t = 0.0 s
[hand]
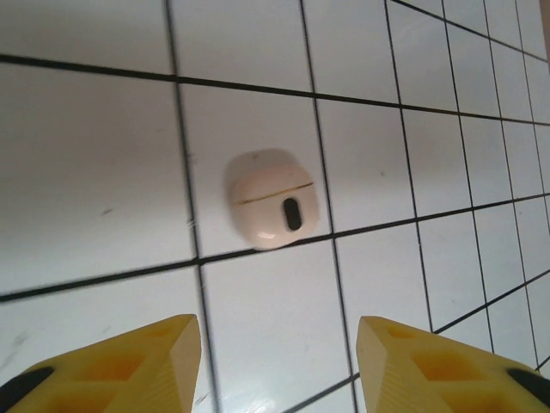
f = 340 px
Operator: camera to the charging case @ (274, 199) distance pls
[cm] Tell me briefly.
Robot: The camera is 18.6 centimetres from the charging case @ (274, 199).
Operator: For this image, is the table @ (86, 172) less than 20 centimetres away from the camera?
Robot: Yes
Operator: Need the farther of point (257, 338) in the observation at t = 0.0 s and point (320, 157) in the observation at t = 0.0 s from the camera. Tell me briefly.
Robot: I think point (320, 157) in the observation at t = 0.0 s.
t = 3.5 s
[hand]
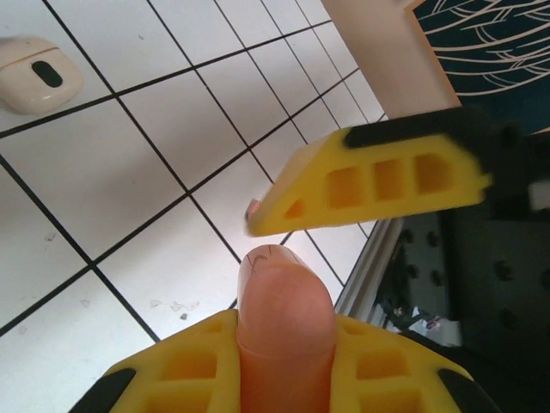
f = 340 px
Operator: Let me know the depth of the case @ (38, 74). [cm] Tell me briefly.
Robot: Roughly 22.0 centimetres from the viewpoint.
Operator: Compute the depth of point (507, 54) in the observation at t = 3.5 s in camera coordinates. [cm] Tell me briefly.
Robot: Around 58.1 centimetres.
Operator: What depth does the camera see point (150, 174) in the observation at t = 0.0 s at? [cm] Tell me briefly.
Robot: 17.3 centimetres or so.
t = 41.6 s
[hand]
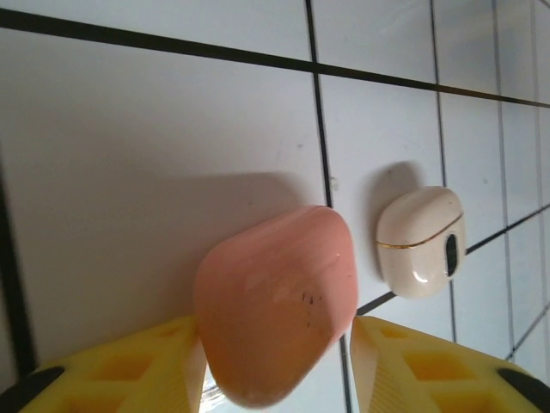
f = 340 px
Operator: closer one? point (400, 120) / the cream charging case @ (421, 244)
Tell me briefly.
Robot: The cream charging case @ (421, 244), it seems.
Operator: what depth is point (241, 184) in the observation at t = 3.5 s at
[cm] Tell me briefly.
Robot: Point (241, 184) in the observation at t = 3.5 s sits about 34.6 centimetres away.
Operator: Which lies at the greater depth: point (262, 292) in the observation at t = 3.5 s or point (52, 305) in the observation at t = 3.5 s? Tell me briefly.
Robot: Probably point (52, 305) in the observation at t = 3.5 s.
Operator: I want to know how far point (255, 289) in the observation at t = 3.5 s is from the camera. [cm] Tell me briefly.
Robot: It's roughly 7.0 centimetres from the lens.
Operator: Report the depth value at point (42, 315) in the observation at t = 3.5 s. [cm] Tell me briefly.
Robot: Maybe 20.3 centimetres.
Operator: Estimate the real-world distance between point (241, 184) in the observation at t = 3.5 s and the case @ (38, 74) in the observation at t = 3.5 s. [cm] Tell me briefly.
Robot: 18.5 centimetres or so.
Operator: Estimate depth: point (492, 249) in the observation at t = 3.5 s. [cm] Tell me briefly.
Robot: About 11.2 centimetres from the camera.
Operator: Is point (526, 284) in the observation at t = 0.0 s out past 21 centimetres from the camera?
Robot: Yes
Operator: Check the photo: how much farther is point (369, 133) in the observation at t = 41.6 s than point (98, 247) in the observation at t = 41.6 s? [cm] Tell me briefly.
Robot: Roughly 6.8 centimetres.
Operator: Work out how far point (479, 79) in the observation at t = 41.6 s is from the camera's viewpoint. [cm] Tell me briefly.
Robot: Looks like 22.9 centimetres.
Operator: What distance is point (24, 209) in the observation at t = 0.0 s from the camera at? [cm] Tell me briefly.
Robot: 14.3 centimetres from the camera.
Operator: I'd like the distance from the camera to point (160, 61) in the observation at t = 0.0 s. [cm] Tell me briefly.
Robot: Estimated at 18.1 centimetres.
